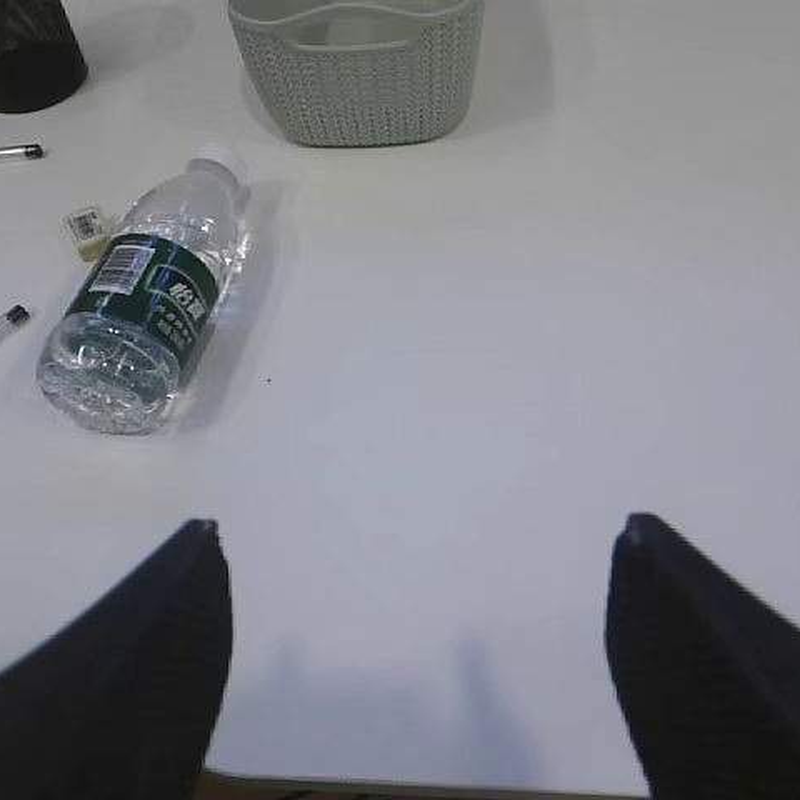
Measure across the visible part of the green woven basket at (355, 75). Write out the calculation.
Real size ~ 13.7 cm
Edges: (247, 74), (474, 74)
Size in the image = 474 - 247 = 227 px
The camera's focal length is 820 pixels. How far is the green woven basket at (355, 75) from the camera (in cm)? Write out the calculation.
Distance from the camera = focal length * real size / size in the image = 820 * 13.7 / 227 = 49.5 cm
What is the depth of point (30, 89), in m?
0.572
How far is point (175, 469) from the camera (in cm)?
38.8
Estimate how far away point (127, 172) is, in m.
0.531
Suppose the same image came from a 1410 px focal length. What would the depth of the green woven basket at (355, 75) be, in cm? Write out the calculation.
Distance from the camera = focal length * real size / size in the image = 1410 * 13.7 / 227 = 85.1 cm
